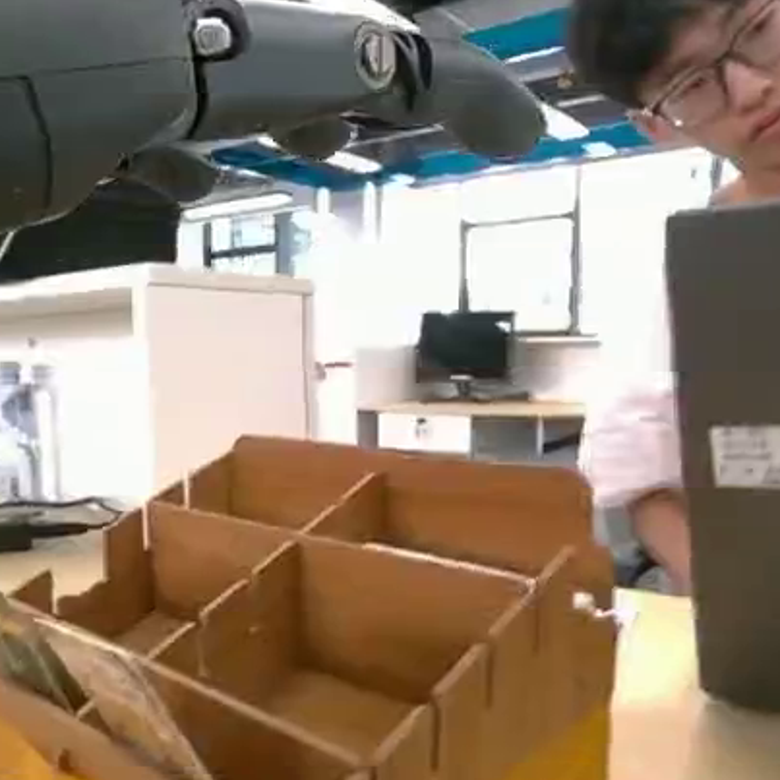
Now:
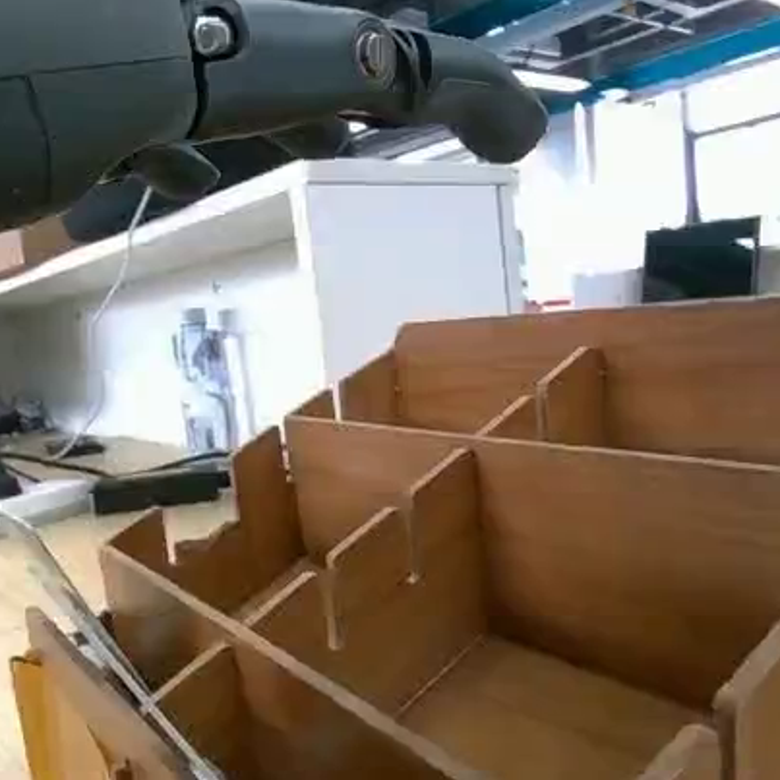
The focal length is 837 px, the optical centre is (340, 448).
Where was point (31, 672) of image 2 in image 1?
out of view
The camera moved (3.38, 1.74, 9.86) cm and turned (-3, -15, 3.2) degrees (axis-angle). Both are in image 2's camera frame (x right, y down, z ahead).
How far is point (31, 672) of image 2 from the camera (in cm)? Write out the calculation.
Same point in image 1: out of view, so can't triangulate
Depth ≈ 24.2 cm
